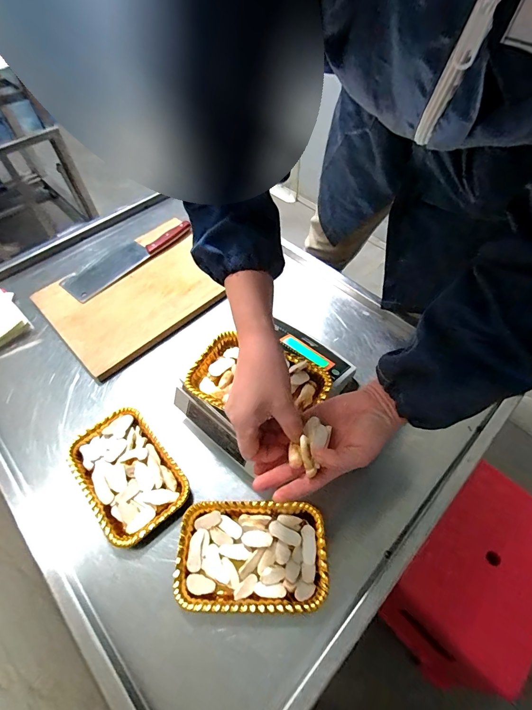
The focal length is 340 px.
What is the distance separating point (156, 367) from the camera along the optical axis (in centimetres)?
66.1

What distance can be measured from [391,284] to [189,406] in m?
0.422

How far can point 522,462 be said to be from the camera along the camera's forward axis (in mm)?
920

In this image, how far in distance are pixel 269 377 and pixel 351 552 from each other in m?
0.574

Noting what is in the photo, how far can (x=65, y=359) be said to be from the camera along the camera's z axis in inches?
24.90

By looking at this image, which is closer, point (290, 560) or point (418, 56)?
point (418, 56)

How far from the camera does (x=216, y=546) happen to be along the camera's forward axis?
17.30 inches

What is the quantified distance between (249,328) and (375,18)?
0.229 metres

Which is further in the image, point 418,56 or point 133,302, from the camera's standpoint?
point 133,302

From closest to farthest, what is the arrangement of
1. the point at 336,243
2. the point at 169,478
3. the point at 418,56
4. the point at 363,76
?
the point at 418,56 → the point at 363,76 → the point at 169,478 → the point at 336,243

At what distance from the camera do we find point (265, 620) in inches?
16.36

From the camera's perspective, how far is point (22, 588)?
1.452 ft

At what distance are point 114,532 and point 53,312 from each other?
1.455 ft

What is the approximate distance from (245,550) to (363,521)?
39.7 centimetres

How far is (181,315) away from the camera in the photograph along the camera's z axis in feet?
2.170

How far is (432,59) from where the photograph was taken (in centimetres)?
20.1

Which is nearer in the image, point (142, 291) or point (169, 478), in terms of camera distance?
point (169, 478)

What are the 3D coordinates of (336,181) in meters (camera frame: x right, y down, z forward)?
(0.129, -0.318, 0.618)

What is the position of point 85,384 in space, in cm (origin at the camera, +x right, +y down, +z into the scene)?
(-32.3, 5.3, 60.5)

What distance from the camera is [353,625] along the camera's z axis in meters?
0.384

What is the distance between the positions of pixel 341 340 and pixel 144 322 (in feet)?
1.242

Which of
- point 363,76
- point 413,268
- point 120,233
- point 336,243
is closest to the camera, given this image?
point 363,76

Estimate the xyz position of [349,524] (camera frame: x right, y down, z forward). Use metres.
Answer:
(0.183, 0.372, 0.741)
